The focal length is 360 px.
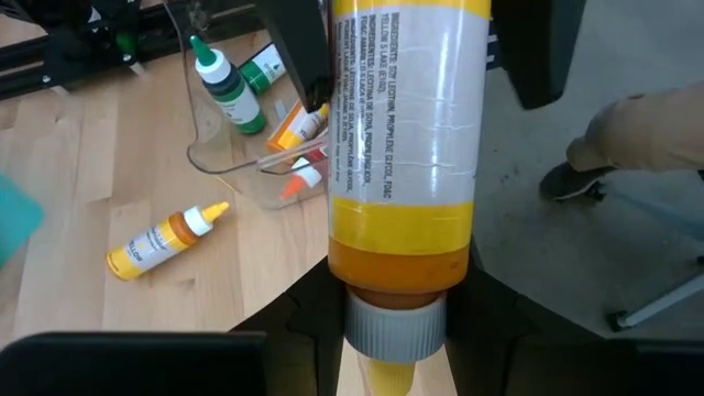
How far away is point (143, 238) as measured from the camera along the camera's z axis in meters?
0.328

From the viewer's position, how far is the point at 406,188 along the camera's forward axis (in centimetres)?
7.4

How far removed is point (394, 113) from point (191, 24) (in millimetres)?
464

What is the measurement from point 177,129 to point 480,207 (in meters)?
0.995

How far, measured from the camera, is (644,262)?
1062 mm

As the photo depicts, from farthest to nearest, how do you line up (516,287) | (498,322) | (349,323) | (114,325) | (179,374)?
(516,287)
(114,325)
(349,323)
(498,322)
(179,374)

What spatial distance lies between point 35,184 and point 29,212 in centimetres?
4.3

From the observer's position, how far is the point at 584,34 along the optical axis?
4.759 ft

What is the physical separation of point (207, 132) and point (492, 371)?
1.346 feet

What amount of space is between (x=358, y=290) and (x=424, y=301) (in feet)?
0.050

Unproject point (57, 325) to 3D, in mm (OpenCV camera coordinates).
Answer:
(-290, 120, 343)

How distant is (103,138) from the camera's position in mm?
426

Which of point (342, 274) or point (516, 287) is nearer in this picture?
point (342, 274)

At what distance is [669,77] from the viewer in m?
1.319

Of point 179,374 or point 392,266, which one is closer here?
point 179,374

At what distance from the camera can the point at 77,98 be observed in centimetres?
45.7

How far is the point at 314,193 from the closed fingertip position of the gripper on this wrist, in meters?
0.254

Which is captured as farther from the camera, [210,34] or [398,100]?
[210,34]

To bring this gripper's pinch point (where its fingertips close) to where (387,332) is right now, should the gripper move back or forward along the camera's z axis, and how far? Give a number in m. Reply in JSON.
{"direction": "back", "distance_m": 0.029}

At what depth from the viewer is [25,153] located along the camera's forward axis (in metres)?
0.433

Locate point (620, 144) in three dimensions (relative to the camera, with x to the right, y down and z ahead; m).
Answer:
(0.458, -0.098, 0.608)

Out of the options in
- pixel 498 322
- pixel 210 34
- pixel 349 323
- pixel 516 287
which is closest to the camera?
pixel 498 322

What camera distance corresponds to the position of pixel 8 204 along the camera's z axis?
0.393m

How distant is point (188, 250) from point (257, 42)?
27.4cm

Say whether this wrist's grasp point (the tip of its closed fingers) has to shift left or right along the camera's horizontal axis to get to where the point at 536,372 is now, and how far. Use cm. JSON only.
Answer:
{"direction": "right", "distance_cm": 1.7}

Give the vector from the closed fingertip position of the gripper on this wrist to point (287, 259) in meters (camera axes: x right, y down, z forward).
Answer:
(-0.074, 0.035, 0.229)

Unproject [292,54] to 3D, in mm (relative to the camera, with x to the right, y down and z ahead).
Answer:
(-12, -29, 69)
